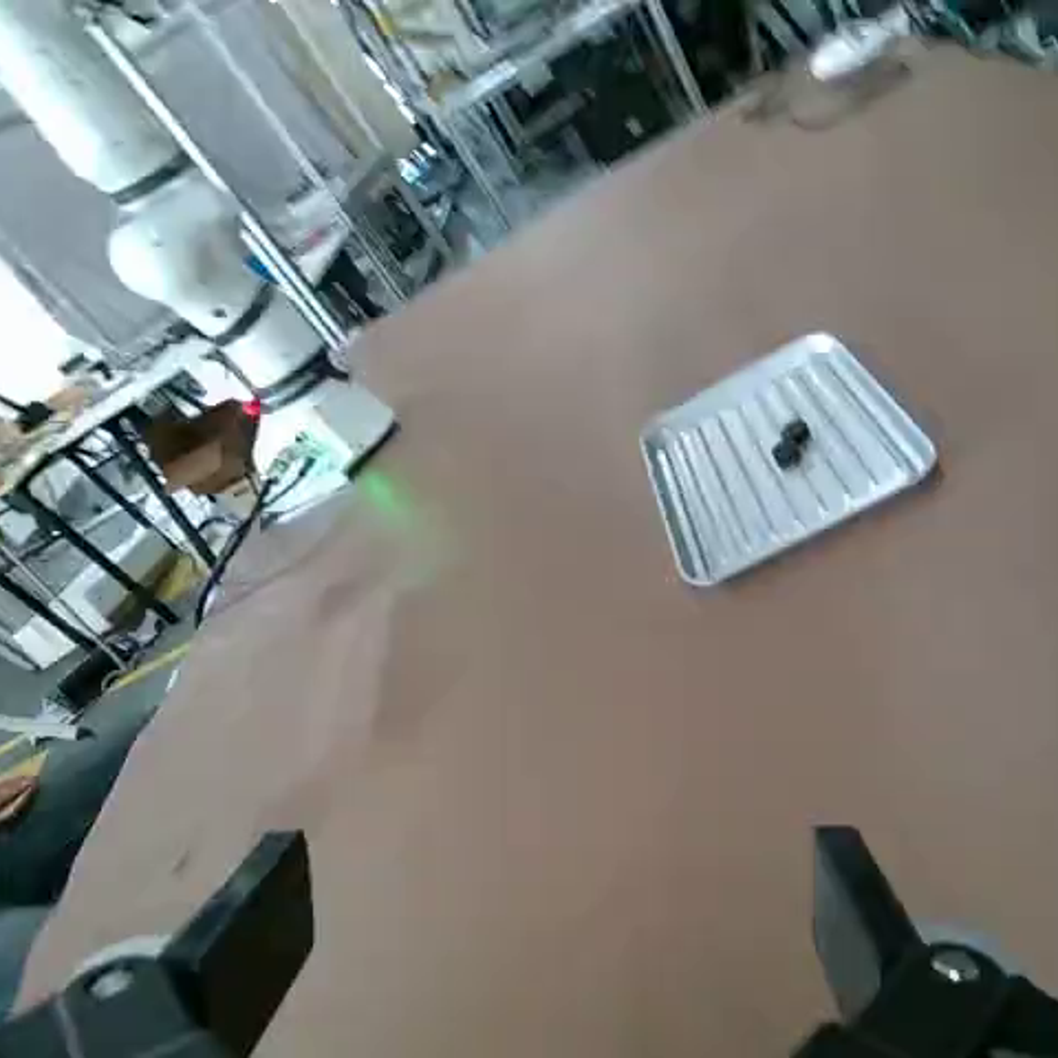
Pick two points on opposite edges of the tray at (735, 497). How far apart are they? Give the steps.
Real span ≈ 20.0 cm
Opposite edges: (660, 511), (891, 395)
Span in the image = √((891 − 660)² + (511 − 395)²) = 258 px
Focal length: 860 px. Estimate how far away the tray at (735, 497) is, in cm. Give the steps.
Depth = focal length × real span ÷ span in the image = 860 × 20.0 ÷ 258 = 66.7 cm
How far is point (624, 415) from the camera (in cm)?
88.5
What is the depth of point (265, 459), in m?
1.146
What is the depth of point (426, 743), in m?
0.649
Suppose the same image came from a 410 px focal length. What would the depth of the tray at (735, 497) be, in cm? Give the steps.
Depth = focal length × real span ÷ span in the image = 410 × 20.0 ÷ 258 = 31.8 cm
